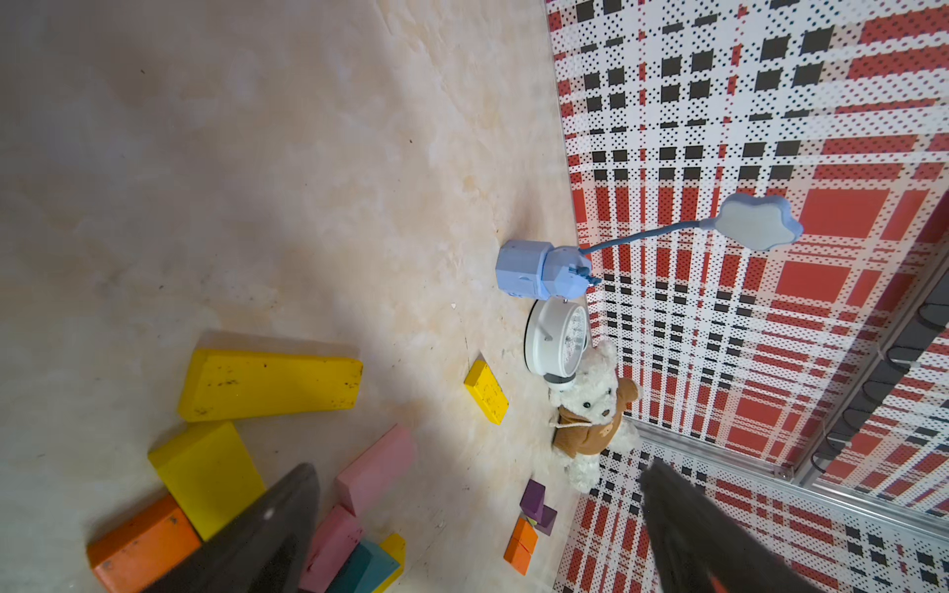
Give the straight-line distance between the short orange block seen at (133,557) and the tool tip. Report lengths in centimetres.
Close to 16 cm.

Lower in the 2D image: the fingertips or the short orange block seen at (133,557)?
In the 2D image, the short orange block seen at (133,557) appears lower than the fingertips.

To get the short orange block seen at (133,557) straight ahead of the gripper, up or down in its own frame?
Go down.

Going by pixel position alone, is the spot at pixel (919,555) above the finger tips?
No.

